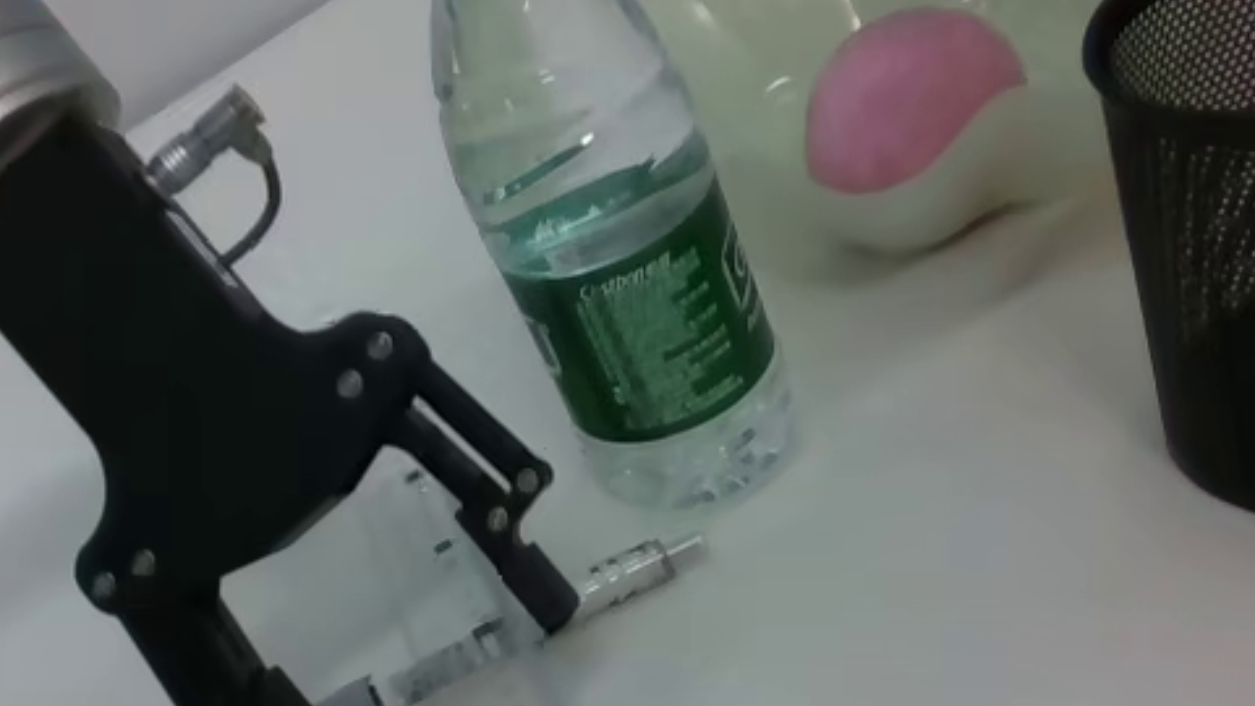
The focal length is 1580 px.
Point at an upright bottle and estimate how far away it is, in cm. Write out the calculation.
Location: (620, 218)
Edge pixels: (485, 241), (710, 155)
Span in the image = √((710 − 485)² + (241 − 155)²) = 241 px
True span ≈ 5.7 cm
Depth = focal length × true span / span in the image = 1580 × 5.7 / 241 = 37.4 cm
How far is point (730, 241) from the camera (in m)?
0.391
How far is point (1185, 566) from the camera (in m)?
0.349
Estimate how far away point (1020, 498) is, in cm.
38.5
